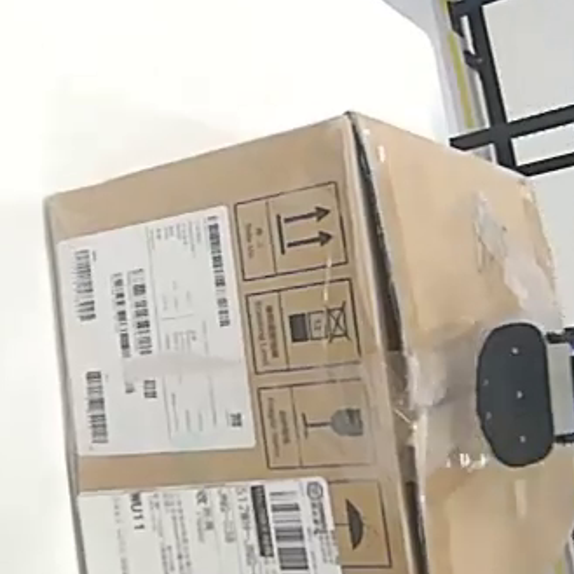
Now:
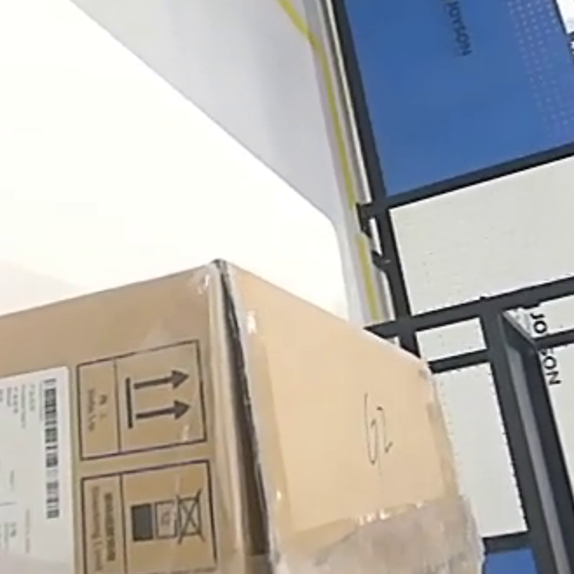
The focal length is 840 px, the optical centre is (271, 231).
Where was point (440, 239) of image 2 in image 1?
[537, 35]
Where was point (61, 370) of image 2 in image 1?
[221, 209]
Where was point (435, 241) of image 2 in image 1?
[531, 37]
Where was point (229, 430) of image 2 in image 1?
[366, 254]
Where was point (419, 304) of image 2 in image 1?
[515, 109]
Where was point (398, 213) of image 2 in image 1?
[492, 10]
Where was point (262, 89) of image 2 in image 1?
out of view
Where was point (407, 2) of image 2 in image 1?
out of view
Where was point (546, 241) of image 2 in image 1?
out of view
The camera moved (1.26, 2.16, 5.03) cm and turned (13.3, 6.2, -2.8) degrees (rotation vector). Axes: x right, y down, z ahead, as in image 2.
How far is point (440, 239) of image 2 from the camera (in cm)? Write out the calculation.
Match in image 1: (537, 35)
Lens distortion: small
With the camera's turn undone = (537, 35) rotated by (-13.3, -6.2, 2.8) degrees = (439, 246)
Disparity in y = 246 - 239 = 7 px, too small to triangulate
Depth by eye ≈ 348.5 cm
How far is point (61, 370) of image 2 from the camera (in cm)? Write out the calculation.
Match in image 1: (221, 209)
Lens distortion: small
With the camera's turn undone = (221, 209) rotated by (-13.3, -6.2, 2.8) degrees = (123, 403)
Disparity in x = 123 - 61 = 62 px
Pixels from centre = 123 - 271 = -148 px
Depth = (focal length * move right - pixels from centre * move ahead) / disparity = (840 * 1.26 - (-148) * 5.03) / 62 = (1058.4 - (-744.44)) / 62 = 1802.84 / 62 = 29.1 cm
